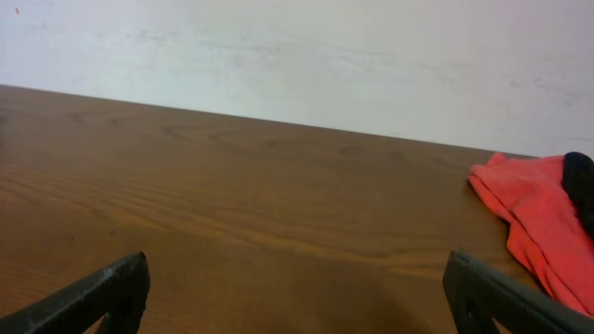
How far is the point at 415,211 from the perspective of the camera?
40.2cm

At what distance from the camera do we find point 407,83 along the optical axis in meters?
0.548

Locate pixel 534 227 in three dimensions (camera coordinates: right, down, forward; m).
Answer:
(0.287, 0.074, 0.356)

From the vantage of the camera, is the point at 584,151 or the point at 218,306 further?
the point at 584,151

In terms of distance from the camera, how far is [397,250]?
1.111 ft

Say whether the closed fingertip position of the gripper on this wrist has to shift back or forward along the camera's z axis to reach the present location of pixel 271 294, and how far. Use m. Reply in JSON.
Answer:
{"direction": "forward", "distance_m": 0.184}

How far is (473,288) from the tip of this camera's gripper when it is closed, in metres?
0.051

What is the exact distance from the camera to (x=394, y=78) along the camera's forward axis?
548mm

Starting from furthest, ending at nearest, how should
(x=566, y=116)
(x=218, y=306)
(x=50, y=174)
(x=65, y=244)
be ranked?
(x=566, y=116)
(x=50, y=174)
(x=65, y=244)
(x=218, y=306)

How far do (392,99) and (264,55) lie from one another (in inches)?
10.05

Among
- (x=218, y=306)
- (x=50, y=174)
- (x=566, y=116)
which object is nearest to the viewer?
(x=218, y=306)

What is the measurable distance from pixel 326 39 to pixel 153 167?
1.189 feet

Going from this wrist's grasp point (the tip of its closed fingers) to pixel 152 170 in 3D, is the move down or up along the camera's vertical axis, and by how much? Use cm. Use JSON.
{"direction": "up", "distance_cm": 2.8}

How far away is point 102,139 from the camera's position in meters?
0.507

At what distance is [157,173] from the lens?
1.425 feet

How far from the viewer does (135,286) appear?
0.088m

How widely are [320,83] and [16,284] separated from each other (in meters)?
0.506

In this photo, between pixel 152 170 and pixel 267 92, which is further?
pixel 267 92

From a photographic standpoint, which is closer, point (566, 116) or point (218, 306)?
point (218, 306)

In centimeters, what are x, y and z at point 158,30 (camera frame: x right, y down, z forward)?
(-26.6, -26.5, 58.4)

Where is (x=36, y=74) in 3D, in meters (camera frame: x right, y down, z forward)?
(-0.593, -0.210, 0.686)

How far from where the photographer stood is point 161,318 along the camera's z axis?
25.0 cm

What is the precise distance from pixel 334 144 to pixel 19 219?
45.3cm

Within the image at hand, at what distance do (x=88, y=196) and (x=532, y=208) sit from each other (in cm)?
56.7

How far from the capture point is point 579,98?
19.96 inches

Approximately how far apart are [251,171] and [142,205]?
156 mm

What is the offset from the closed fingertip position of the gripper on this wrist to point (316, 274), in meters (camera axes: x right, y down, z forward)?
(0.022, 0.074, 0.207)
